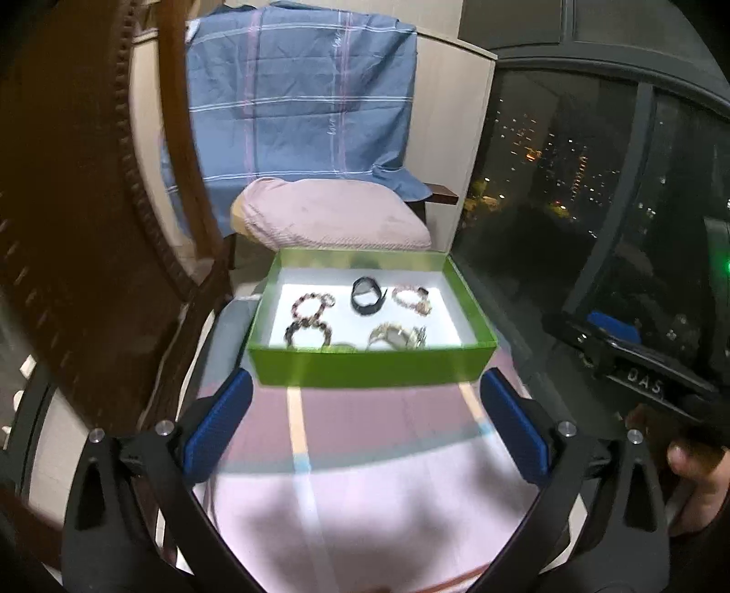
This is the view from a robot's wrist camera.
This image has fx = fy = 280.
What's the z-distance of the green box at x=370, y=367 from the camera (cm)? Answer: around 28.3 cm
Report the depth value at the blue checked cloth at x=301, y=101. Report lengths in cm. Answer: around 81.0 cm
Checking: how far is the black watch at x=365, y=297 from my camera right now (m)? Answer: around 0.443 m
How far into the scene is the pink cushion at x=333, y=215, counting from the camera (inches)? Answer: around 20.3 in
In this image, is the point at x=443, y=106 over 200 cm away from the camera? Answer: no
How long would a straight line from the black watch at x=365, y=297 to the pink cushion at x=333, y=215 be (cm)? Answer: around 17.9 cm
